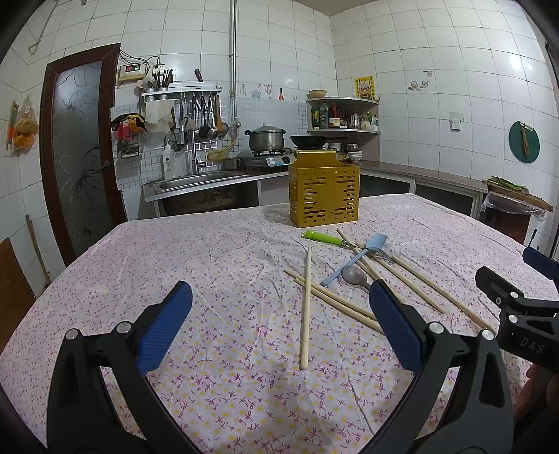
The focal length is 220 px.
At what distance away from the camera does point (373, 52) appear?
1597mm

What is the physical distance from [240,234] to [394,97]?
2113mm

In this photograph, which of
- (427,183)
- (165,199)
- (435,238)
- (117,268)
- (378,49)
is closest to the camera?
(117,268)

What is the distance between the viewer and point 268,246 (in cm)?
38.7

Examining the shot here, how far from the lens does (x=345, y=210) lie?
0.480 m

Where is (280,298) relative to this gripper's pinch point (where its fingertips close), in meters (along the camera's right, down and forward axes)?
(0.002, 0.060, 0.125)

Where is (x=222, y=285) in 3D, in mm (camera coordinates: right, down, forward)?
(-79, 87, 286)

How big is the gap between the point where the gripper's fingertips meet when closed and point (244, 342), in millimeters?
108

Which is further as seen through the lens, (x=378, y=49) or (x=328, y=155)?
(x=378, y=49)

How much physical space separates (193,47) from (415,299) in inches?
75.38

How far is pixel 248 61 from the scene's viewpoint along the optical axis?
145.7cm

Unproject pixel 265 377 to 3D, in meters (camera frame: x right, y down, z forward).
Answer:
(-0.012, 0.133, 0.150)

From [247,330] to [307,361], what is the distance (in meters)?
0.073

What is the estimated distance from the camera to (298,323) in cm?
21.4

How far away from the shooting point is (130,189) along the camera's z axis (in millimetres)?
1234

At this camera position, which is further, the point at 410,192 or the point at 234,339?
the point at 410,192

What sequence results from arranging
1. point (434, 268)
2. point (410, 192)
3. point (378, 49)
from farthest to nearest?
point (378, 49) > point (410, 192) > point (434, 268)

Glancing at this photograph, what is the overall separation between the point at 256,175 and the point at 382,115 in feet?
5.186

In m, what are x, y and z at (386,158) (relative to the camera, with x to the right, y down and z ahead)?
(1.089, -0.658, 1.943)

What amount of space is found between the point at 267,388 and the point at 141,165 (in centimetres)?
155.0

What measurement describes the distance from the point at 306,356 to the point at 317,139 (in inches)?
64.61

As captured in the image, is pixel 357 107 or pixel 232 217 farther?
pixel 357 107

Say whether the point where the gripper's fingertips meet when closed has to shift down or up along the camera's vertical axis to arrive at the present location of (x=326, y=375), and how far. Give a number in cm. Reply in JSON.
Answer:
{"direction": "down", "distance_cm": 9.6}

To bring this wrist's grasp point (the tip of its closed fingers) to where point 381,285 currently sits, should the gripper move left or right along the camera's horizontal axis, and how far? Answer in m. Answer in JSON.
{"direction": "right", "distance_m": 0.051}

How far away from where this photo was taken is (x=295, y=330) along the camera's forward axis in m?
0.204

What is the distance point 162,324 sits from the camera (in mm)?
73

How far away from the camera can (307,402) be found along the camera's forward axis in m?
0.124
